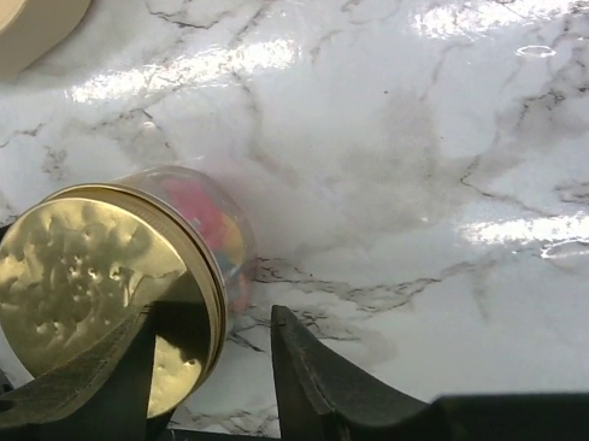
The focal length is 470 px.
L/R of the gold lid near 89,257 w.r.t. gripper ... left
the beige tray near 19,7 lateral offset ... left 6.5 centimetres
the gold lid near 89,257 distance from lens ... 14.9 centimetres
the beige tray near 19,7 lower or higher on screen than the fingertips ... higher
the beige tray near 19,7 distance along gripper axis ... 8.4 centimetres
